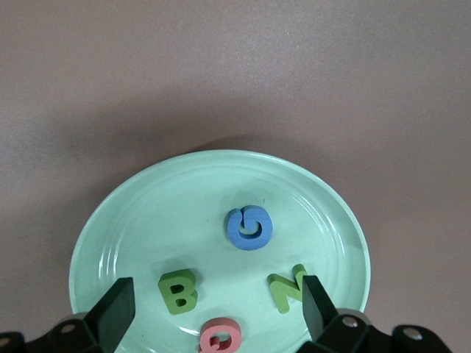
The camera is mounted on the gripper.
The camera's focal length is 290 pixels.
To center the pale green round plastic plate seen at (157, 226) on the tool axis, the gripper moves 43 mm to the left and 23 mm up.
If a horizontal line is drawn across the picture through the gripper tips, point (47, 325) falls below it.
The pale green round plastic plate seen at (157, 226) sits 60 mm from the gripper's fingertips.
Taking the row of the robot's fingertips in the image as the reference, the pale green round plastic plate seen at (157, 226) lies above it.
